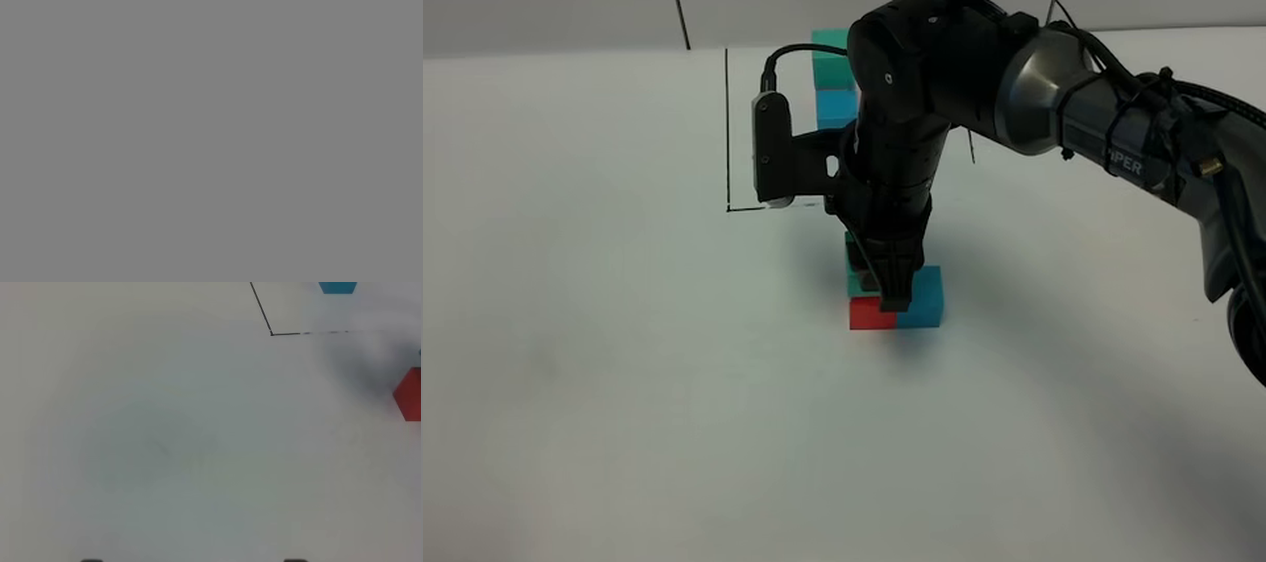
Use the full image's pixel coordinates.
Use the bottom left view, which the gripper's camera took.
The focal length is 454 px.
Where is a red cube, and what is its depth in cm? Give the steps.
Pixel: (410, 394)
Opposite edges: (407, 373), (407, 420)
Size in pixels = 420 - 373 = 47 px
Actual size ≈ 4.9 cm
Depth = focal length · actual size / size in pixels = 454 · 4.9 / 47 = 47.3 cm
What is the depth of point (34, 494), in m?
0.398
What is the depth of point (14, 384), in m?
0.468
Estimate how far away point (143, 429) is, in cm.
44.7
